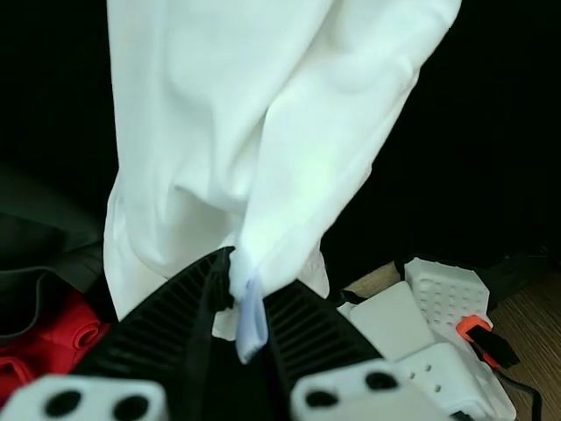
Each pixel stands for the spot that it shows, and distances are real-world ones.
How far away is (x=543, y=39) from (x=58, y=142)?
265mm

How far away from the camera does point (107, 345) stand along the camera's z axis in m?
0.09

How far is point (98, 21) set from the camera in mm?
196

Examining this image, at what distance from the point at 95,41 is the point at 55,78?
31 mm

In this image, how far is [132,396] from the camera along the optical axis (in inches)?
2.91

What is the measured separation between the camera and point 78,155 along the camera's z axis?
0.758ft

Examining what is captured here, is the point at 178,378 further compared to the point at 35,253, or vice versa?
the point at 35,253

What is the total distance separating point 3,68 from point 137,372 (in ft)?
0.66

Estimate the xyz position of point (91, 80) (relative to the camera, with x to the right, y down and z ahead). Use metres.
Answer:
(-0.099, -0.067, 0.210)

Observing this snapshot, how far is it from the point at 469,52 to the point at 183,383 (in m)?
0.21

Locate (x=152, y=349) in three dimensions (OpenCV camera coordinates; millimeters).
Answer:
(-29, 32, 89)

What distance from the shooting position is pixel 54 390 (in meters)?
0.07

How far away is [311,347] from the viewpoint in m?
0.09

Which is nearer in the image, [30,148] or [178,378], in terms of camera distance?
[178,378]

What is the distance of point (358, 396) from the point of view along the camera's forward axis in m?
0.08

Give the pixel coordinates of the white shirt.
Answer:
(264, 115)

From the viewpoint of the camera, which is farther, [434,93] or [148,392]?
[434,93]

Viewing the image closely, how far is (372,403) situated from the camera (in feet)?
0.25
